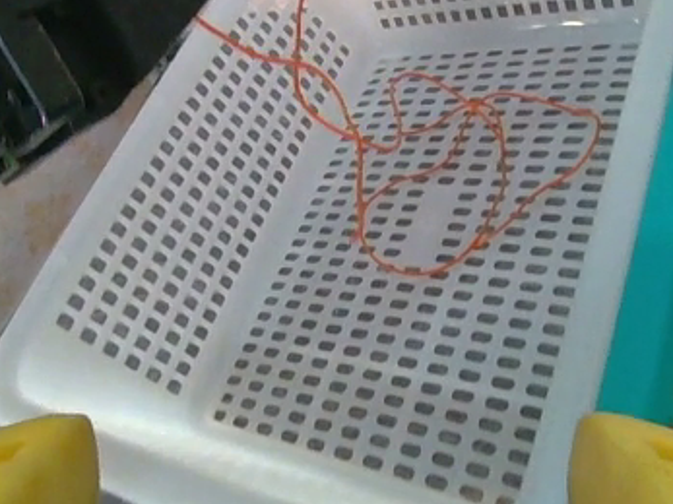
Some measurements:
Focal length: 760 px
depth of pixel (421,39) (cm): 47.9
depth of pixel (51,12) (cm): 16.2
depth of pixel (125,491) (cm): 27.2
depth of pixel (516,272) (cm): 36.0
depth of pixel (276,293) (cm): 42.5
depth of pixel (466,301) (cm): 36.5
